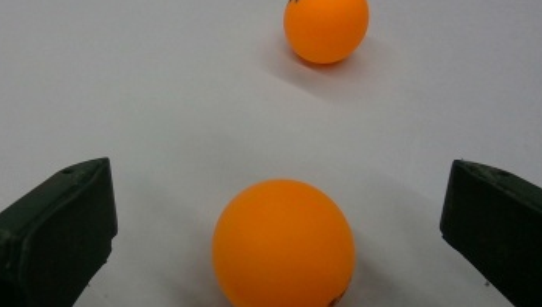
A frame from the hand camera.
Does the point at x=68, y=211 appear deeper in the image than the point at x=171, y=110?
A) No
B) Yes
A) No
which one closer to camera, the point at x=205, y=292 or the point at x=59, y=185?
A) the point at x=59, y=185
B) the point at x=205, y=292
A) the point at x=59, y=185
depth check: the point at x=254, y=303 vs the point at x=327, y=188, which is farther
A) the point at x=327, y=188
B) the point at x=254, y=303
A) the point at x=327, y=188
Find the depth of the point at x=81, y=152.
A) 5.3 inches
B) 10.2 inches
A) 5.3 inches
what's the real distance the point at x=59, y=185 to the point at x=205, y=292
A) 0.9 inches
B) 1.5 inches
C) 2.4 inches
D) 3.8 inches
C) 2.4 inches
